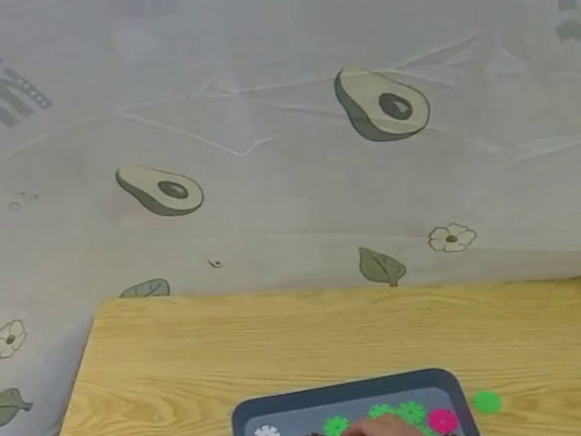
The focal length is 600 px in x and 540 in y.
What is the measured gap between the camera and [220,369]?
2.527ft

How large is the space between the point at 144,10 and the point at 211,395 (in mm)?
496

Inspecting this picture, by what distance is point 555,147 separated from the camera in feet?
2.05

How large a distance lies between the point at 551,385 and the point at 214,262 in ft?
1.47

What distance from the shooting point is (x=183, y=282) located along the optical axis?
0.85 metres

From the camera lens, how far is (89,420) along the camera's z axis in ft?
2.42

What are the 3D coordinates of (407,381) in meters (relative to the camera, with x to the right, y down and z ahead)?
(0.137, 0.214, 0.699)

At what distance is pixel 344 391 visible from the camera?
2.318 ft

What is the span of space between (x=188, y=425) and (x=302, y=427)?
0.14 m

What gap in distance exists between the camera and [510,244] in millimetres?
740

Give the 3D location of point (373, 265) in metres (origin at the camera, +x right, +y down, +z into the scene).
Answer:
(0.108, 0.072, 0.803)

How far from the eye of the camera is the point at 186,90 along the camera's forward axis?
606 mm

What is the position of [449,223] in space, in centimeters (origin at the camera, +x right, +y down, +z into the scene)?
(18.7, 0.9, 72.8)

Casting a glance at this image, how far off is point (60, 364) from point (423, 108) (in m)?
0.60

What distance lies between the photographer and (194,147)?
0.67 meters

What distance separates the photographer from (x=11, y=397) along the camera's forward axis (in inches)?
29.26
